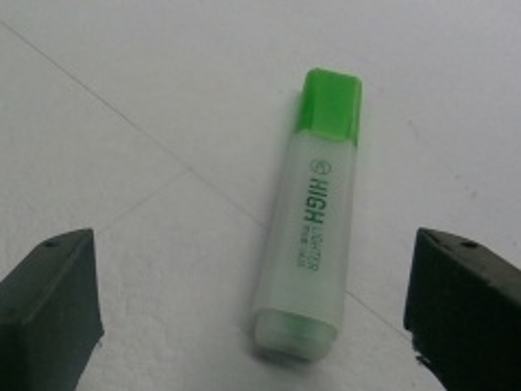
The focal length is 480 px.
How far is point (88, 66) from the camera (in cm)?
20.6
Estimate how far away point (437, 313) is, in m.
0.090
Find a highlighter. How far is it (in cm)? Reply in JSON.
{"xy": [310, 221], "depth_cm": 14.8}
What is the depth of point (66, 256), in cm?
8.3
